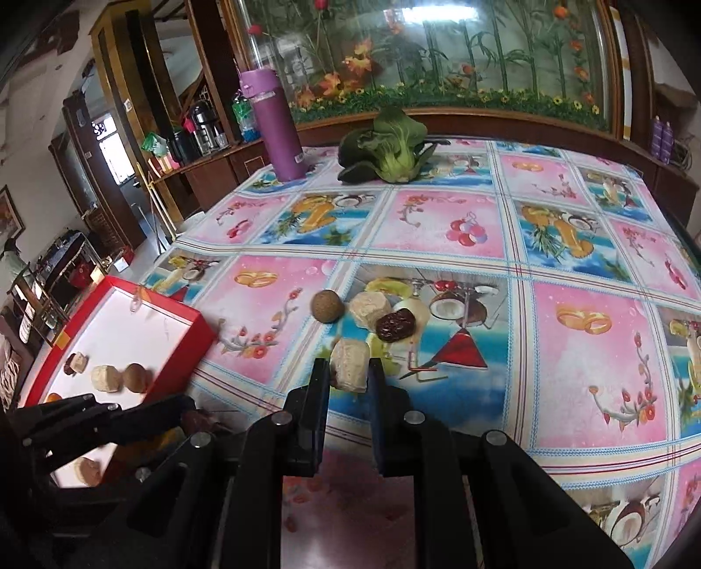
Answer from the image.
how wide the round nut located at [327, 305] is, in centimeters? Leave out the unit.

2.5

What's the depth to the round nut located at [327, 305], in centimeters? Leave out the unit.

18.4

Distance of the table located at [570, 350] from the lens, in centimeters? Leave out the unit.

13.0

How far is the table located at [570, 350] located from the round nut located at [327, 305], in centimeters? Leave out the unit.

17.1

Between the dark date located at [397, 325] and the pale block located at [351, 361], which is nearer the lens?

pale block

